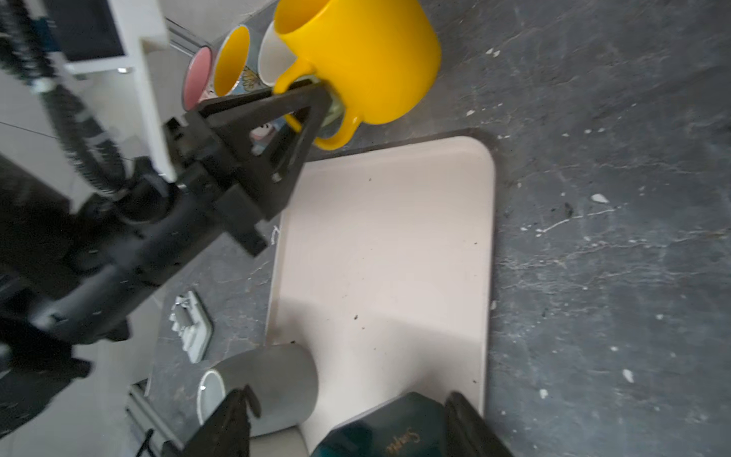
Q: Which one's nearer, the spot at (467, 273) or the spot at (284, 38)?
A: the spot at (284, 38)
Q: Given the spot at (317, 218) and the spot at (628, 415), return the one closer to the camera.
A: the spot at (628, 415)
Q: How much distance lies between the spot at (42, 385) and the spot at (360, 234), point to point?
A: 26.7 cm
Q: please estimate depth for the spot at (345, 163)
A: 39.1 cm
Q: Tell me which of the spot at (42, 385) and the spot at (360, 234) is more distant from the lens.
A: the spot at (360, 234)
